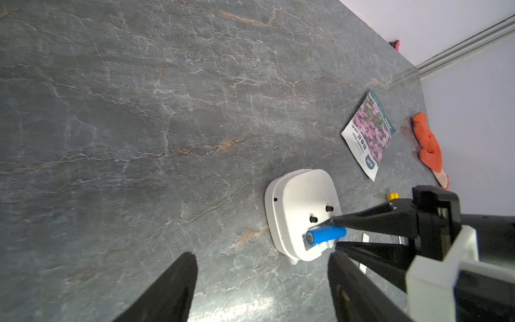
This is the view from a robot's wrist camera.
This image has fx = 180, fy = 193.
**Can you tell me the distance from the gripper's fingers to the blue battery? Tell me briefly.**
Around 12.3 centimeters to the blue battery.

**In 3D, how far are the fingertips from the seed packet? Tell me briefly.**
Around 34.9 centimeters, I'd say.

